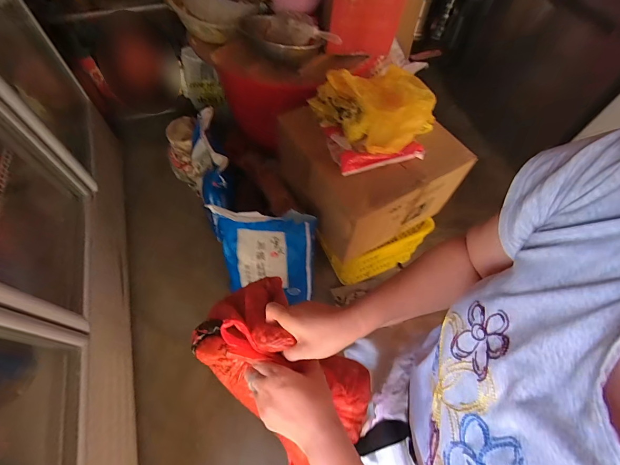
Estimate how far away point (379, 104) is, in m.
1.012
